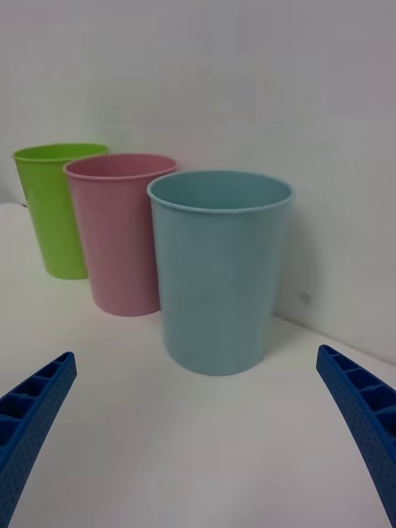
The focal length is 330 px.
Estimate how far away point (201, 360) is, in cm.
40.7
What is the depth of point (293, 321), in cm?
50.9
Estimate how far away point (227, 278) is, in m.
0.342
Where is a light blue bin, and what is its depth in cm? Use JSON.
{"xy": [218, 280], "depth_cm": 34.4}
